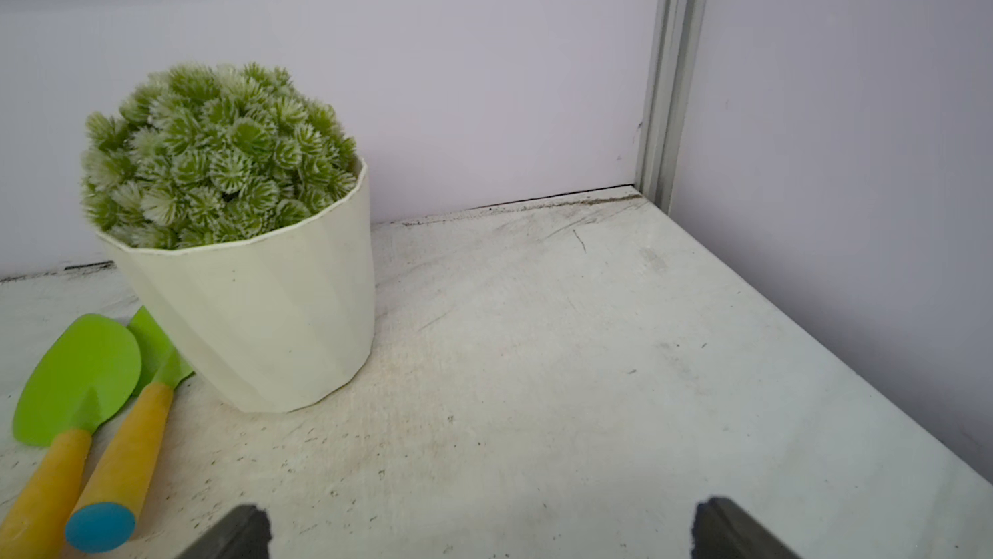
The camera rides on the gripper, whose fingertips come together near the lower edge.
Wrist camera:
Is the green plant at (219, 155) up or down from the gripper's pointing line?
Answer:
up
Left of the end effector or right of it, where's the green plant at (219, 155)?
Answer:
left
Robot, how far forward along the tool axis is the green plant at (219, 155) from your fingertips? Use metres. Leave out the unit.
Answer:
0.149
